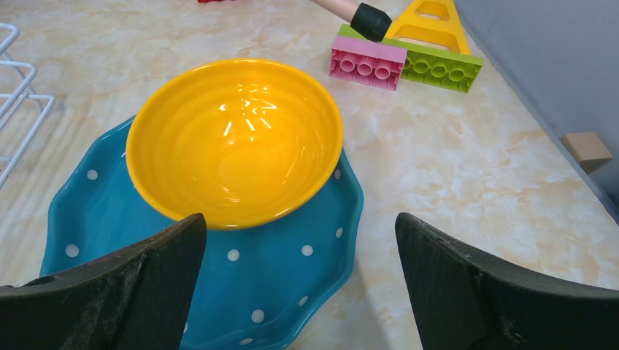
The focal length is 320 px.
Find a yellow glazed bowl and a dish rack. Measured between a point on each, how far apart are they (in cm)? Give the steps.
Yellow glazed bowl: at (235, 140), depth ≈ 23.1 cm
Dish rack: at (33, 96), depth ≈ 25.0 cm
Gap across the image ≈ 17.2 cm
Depth gap = 25.0 − 23.1 = 1.9 cm
Total distance = √(gap across the image² + depth gap²) = √(17.2² + 1.9²) = 17.3 cm
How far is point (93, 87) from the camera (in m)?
0.289
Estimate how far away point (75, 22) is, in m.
0.342
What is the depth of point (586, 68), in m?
0.290
